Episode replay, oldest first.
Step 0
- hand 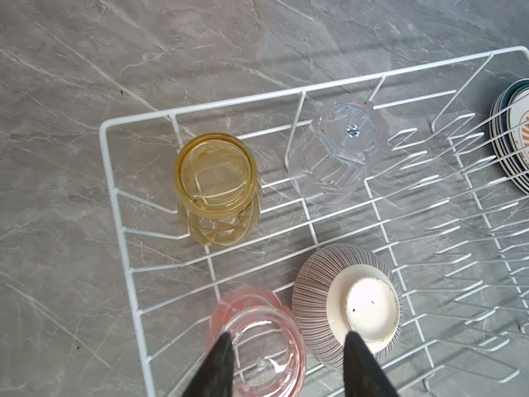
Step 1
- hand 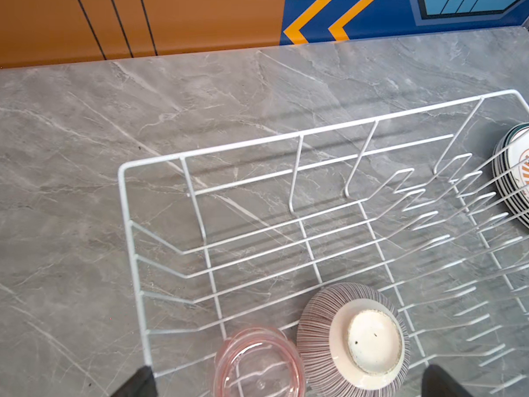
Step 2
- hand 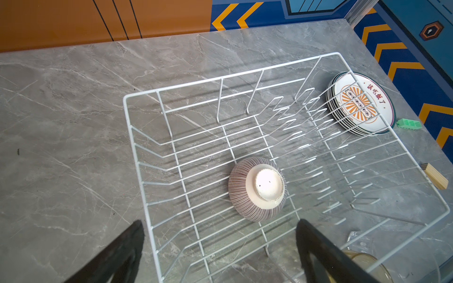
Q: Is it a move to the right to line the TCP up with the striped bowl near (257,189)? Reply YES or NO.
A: YES.
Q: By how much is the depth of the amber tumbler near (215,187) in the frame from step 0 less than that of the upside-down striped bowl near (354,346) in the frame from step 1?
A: 3.4 cm.
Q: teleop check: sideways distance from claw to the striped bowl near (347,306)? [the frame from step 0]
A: Right by 5.1 cm.
